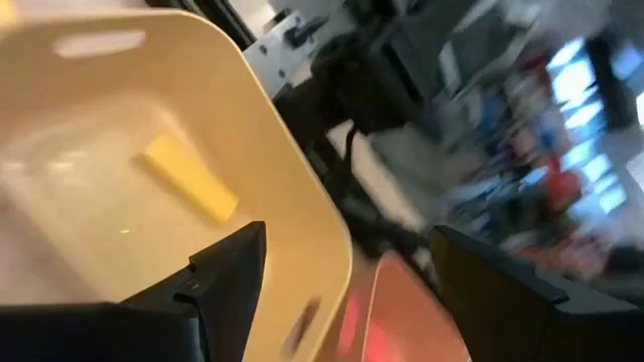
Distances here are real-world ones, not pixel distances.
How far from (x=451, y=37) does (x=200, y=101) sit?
199 mm

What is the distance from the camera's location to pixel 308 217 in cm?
25.6

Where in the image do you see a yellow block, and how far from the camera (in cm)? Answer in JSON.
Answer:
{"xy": [189, 178], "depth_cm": 23.4}

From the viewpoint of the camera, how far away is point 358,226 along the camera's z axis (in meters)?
0.364

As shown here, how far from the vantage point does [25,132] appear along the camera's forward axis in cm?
17.1

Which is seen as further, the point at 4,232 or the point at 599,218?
the point at 599,218

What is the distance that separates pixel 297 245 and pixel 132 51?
0.584 feet

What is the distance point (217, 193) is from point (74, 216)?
0.295ft

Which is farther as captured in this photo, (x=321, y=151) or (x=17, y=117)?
(x=321, y=151)

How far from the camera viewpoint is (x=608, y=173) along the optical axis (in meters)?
2.994

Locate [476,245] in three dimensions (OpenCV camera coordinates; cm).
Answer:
(4.1, 1.7, 8.8)

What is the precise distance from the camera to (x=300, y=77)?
1.216 feet

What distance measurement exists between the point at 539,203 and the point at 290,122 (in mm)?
3618

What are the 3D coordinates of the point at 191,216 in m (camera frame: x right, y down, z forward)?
(-0.096, 0.023, 0.234)

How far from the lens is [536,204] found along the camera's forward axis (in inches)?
126.54

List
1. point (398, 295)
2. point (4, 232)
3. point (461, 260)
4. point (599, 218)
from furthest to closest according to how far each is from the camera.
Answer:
1. point (599, 218)
2. point (398, 295)
3. point (4, 232)
4. point (461, 260)

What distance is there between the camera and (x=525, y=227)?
320.2 centimetres

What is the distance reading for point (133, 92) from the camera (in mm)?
222
